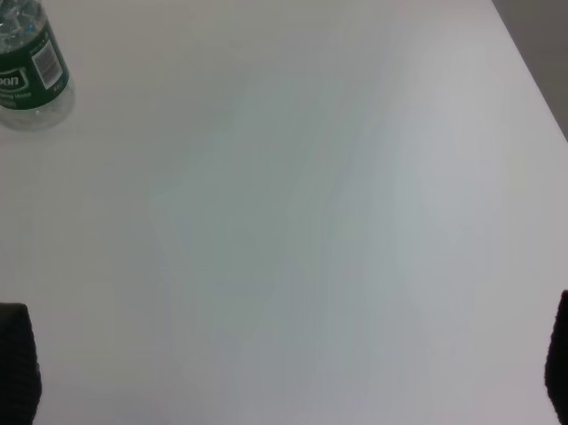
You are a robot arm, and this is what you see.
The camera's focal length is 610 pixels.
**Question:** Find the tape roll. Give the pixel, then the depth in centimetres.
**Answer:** This photo doesn't show any tape roll.

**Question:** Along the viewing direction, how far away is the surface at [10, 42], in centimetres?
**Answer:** 39.8cm.

